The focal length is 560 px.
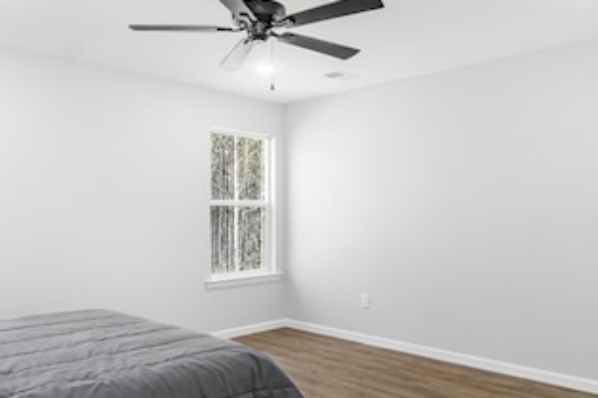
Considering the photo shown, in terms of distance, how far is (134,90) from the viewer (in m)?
4.94

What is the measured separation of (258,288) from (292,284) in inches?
18.2

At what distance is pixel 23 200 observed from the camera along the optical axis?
4153mm

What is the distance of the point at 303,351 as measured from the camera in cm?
518

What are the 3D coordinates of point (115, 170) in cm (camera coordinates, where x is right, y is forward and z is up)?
(-162, 478, 24)

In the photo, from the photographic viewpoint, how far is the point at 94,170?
463 cm

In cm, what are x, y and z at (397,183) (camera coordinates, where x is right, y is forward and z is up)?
(91, 537, 14)

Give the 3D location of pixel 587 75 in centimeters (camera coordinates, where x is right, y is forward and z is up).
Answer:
(210, 426, 90)

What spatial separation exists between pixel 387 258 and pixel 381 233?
25 cm

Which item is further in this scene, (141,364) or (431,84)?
(431,84)

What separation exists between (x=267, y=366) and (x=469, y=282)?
109 inches

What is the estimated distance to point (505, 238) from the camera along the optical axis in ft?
15.3

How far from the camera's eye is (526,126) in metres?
4.58

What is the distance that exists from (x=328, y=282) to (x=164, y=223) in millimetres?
1868

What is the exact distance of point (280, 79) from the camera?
5.23m

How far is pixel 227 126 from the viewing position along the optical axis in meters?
5.76

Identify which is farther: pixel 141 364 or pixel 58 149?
pixel 58 149

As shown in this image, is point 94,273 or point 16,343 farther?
point 94,273

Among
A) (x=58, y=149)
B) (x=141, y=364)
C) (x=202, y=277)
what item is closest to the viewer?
(x=141, y=364)

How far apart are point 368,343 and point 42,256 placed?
10.3 ft

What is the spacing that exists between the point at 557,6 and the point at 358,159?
7.99 feet

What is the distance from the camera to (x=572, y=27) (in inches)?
157

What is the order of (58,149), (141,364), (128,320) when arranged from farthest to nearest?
(58,149) > (128,320) > (141,364)
